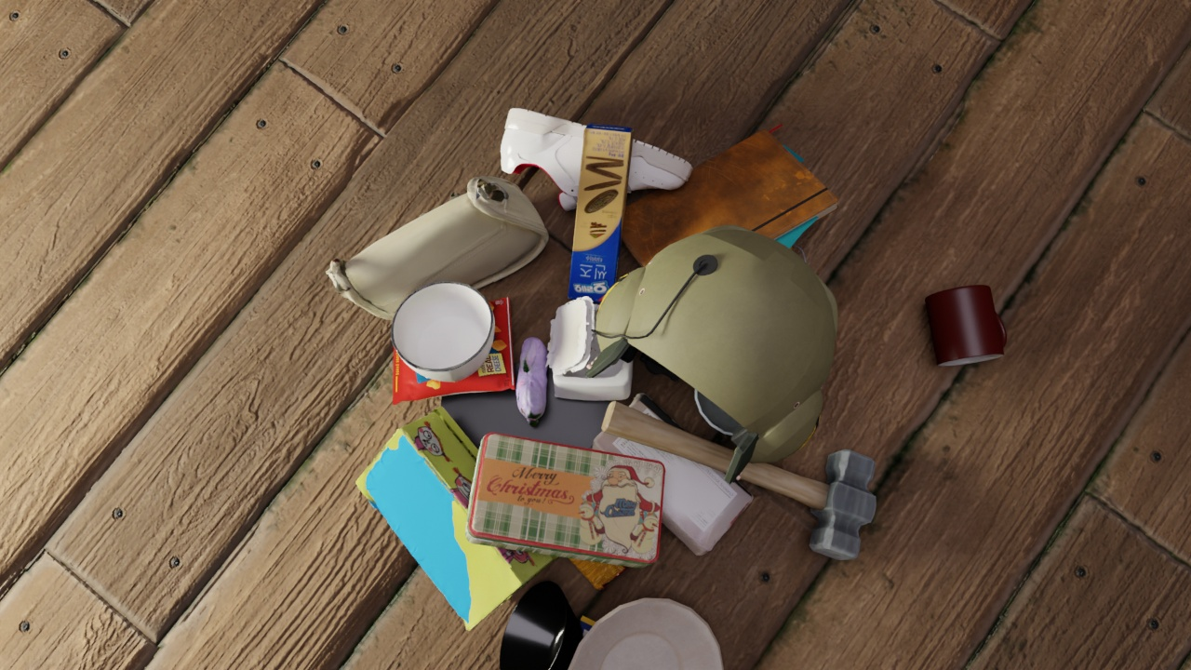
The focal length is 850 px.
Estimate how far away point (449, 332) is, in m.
0.945
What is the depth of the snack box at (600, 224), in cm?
101.0
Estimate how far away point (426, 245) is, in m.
0.935
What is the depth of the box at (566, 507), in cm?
90.6
